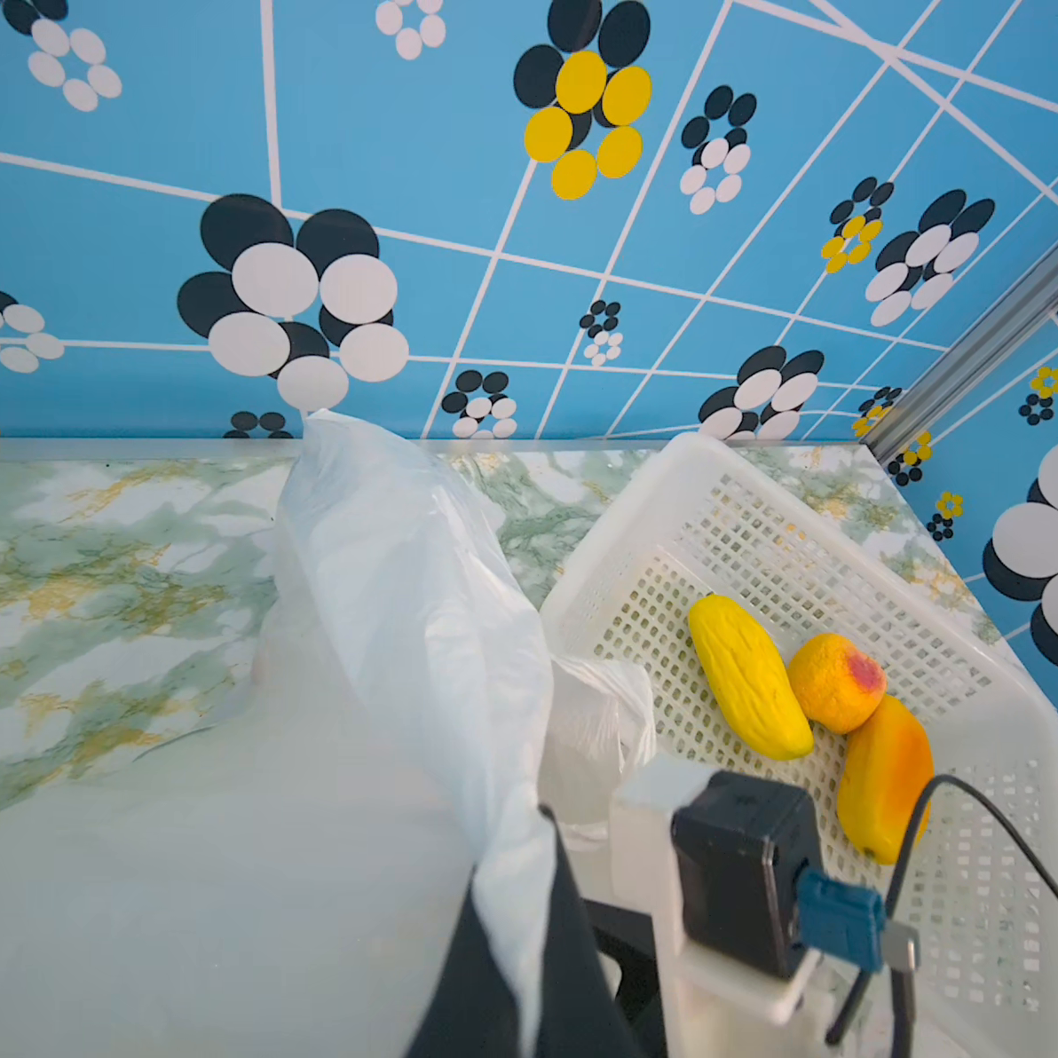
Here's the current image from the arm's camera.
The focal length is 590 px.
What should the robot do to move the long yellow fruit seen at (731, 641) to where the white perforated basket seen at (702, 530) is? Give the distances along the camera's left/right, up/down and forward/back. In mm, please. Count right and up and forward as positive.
-1, +75, +69

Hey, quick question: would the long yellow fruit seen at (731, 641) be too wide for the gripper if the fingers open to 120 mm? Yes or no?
no

